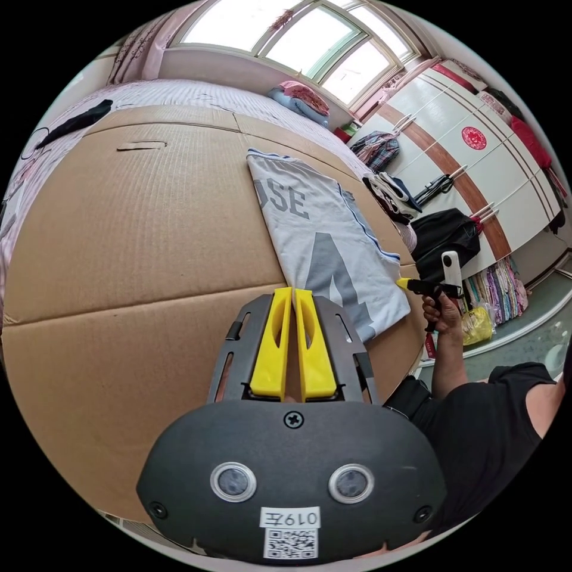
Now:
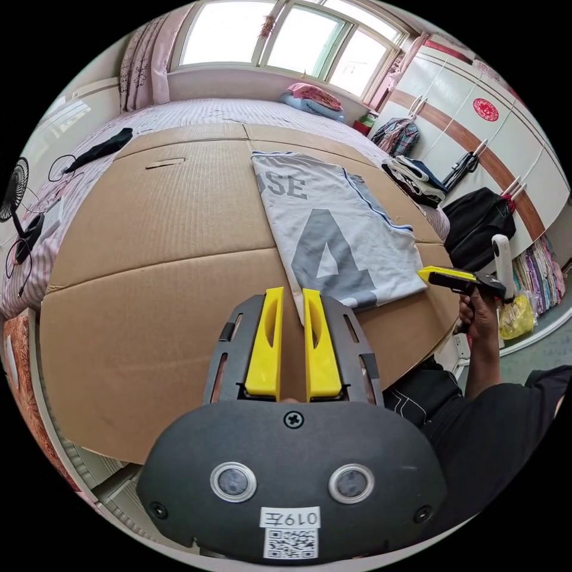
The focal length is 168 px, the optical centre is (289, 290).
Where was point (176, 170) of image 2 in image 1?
[153, 157]
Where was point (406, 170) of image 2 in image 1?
[387, 187]
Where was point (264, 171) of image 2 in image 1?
[265, 178]
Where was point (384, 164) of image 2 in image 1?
[365, 178]
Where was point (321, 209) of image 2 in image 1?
[323, 233]
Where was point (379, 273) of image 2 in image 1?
[373, 304]
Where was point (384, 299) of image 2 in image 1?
[379, 332]
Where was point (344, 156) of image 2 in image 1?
[331, 165]
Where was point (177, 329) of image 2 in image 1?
[182, 400]
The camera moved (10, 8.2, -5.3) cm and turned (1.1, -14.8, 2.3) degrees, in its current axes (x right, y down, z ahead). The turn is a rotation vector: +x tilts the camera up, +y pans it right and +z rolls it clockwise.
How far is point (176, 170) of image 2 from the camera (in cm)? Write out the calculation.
Same point in image 1: (153, 157)
Lens distortion: too large to triangulate
Depth by eye ≈ 40.2 cm
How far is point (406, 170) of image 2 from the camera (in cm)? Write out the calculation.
Same point in image 1: (387, 187)
Lens distortion: too large to triangulate
Depth by eye ≈ 88.8 cm
